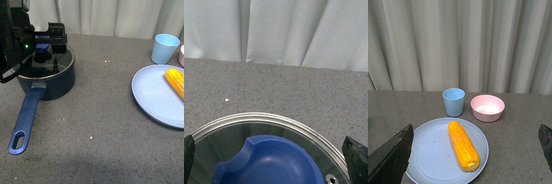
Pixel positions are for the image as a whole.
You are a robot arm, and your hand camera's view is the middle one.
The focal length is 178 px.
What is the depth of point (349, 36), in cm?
33.0
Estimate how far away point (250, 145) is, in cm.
10.4
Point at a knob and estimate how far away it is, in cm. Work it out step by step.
Location: (269, 174)
Edges: (213, 174), (321, 174)
Size in the image = 321 − 213 = 108 px
Real size ≈ 5.7 cm
Depth = focal length × real size / size in the image = 178 × 5.7 / 108 = 9.4 cm
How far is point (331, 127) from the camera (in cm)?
28.9
